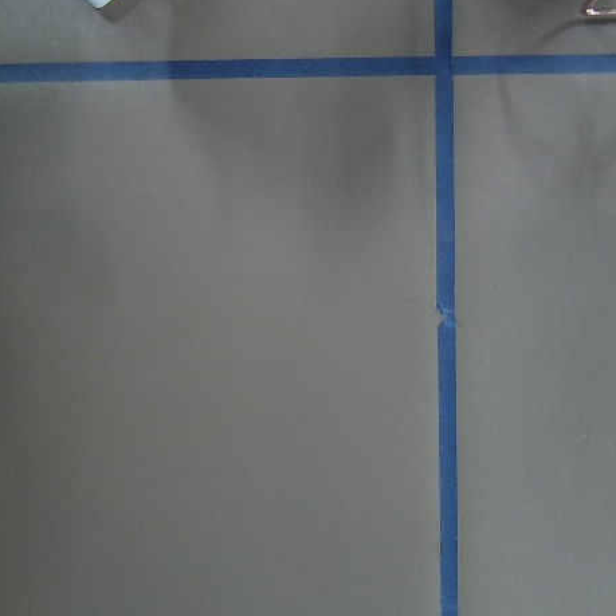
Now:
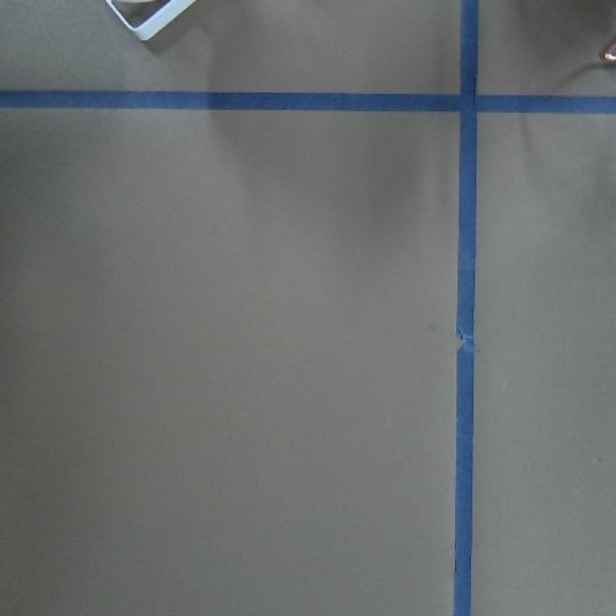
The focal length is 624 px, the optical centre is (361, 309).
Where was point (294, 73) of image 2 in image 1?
[259, 38]
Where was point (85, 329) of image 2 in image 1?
[50, 314]
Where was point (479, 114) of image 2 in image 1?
[456, 77]
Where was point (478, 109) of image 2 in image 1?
[454, 71]
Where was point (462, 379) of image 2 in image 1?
[443, 355]
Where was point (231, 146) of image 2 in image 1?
[195, 118]
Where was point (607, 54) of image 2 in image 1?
[588, 9]
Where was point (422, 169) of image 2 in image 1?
[396, 137]
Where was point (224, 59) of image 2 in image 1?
[184, 25]
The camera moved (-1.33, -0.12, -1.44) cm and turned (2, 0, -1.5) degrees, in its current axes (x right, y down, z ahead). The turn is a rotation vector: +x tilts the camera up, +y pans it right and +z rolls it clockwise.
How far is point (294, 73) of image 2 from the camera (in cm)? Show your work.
Same point in image 1: (259, 38)
Lens distortion: small
Corrected for the turn = (259, 38) rotated by (-2, 0, 1.5) degrees = (267, 61)
Shift in x = 267 - 294 = -27 px
Pixels from centre = 267 - 361 = -94 px
Depth = (focal length × move right - pixels from centre × move ahead) / shift = (624 × (-1.33) - (-94) × (-1.44)) / (-27) = (-829.92 - 135.36) / (-27) = -965.28 / (-27) = 35.8 cm
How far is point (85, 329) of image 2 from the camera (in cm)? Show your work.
Same point in image 1: (50, 314)
Lens distortion: small
Corrected for the turn = (50, 314) rotated by (-2, 0, 1.5) degrees = (49, 328)
Shift in x = 49 - 85 = -36 px
Pixels from centre = 49 - 361 = -312 px
Depth = (focal length × move right - pixels from centre × move ahead) / shift = (624 × (-1.33) - (-312) × (-1.44)) / (-36) = (-829.92 - 449.28) / (-36) = -1279.2 / (-36) = 35.5 cm
